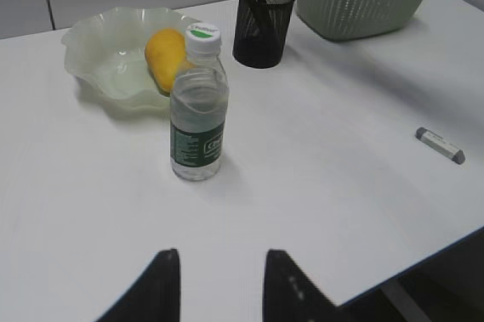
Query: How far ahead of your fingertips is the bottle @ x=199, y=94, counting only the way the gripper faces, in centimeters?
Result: 28.4 cm
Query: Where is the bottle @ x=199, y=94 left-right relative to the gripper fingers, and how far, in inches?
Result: 0.6 in left
